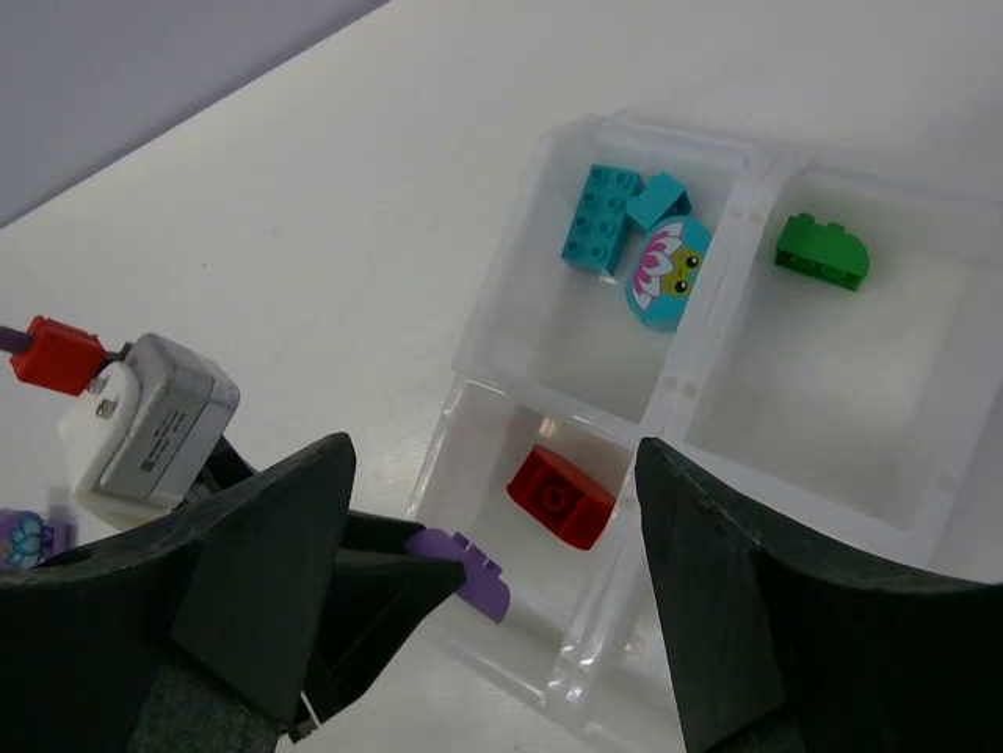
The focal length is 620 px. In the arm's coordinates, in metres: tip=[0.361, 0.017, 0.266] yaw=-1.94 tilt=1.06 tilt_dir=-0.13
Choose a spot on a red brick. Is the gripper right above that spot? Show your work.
Red brick: at (560, 496)
Going straight down, the gripper lands at: (672, 455)
Offset right in the picture ≈ -0.058 m
Offset up in the picture ≈ -0.024 m
Picture right, in the arm's axes = (cos(yaw), sin(yaw)) = (cos(-1.94), sin(-1.94)) = (-0.361, -0.933)
Picture up, in the arm's axes = (-sin(yaw), cos(yaw)) = (0.933, -0.361)
Move = offset right × picture right + offset up × picture up = -0.058 × (-0.361, -0.933) + (-0.024) × (0.933, -0.361) = (-0.001, 0.063) m
New position = tip + move = (0.361, 0.017) + (-0.001, 0.063) = (0.360, 0.080) m
Distance to move = √((-0.001)² + 0.063²) = 0.063 m
Lined up (within 0.02 m)? 0.063 ≥ 0.02, so no
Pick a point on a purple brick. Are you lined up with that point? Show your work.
Purple brick: at (486, 592)
Going straight down, the gripper lands at: (672, 455)
Offset right in the picture ≈ -0.075 m
Offset up in the picture ≈ -0.067 m
Picture right, in the arm's axes = (cos(yaw), sin(yaw)) = (cos(-1.94), sin(-1.94)) = (-0.361, -0.933)
Picture up, in the arm's axes = (-sin(yaw), cos(yaw)) = (0.933, -0.361)
Move = offset right × picture right + offset up × picture up = -0.075 × (-0.361, -0.933) + (-0.067) × (0.933, -0.361) = (-0.035, 0.094) m
New position = tip + move = (0.361, 0.017) + (-0.035, 0.094) = (0.326, 0.111) m
Distance to move = √((-0.035)² + 0.094²) = 0.100 m
Lined up (within 0.02 m)? 0.100 ≥ 0.02, so no
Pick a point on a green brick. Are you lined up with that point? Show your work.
Green brick: at (823, 251)
Going straight down, the gripper lands at: (672, 455)
Offset right in the picture ≈ 0.088 m
Offset up in the picture ≈ 0.104 m
Picture right, in the arm's axes = (cos(yaw), sin(yaw)) = (cos(-1.94), sin(-1.94)) = (-0.361, -0.933)
Picture up, in the arm's axes = (-sin(yaw), cos(yaw)) = (0.933, -0.361)
Move = offset right × picture right + offset up × picture up = 0.088 × (-0.361, -0.933) + 0.104 × (0.933, -0.361) = (0.065, -0.120) m
New position = tip + move = (0.361, 0.017) + (0.065, -0.120) = (0.426, -0.103) m
Distance to move = √(0.065² + (-0.120)²) = 0.136 m
Lined up (within 0.02 m)? 0.136 ≥ 0.02, so no
